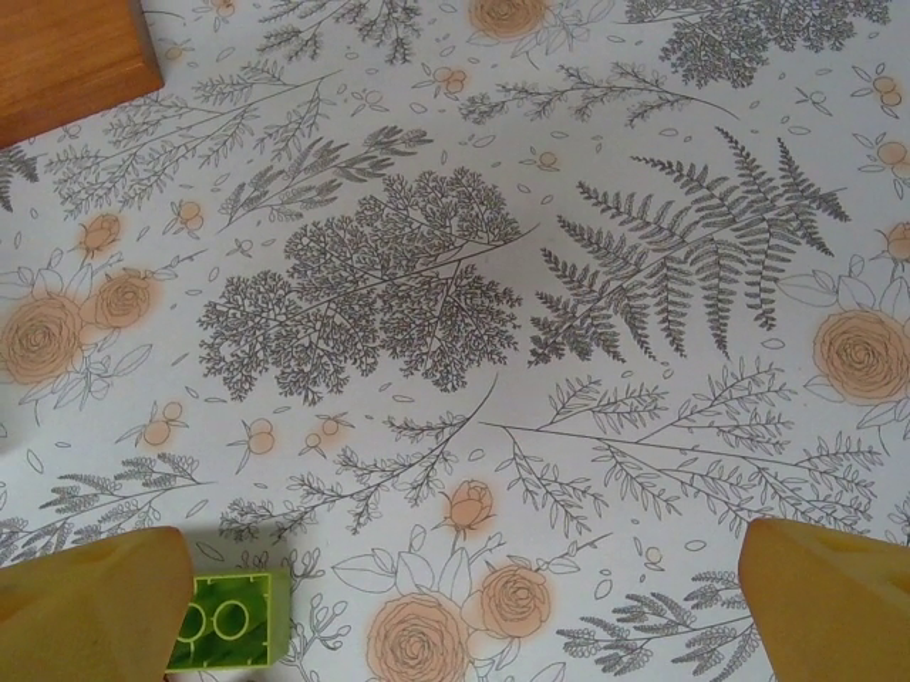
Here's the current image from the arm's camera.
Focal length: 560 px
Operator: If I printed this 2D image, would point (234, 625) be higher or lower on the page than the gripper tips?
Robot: Lower.
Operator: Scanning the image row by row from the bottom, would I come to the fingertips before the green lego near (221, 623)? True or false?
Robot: False.
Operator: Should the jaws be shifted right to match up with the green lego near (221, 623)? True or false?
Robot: False.
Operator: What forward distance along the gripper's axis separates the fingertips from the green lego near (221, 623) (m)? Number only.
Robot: 0.069
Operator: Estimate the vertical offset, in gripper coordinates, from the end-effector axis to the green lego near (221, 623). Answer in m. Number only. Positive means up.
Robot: -0.106
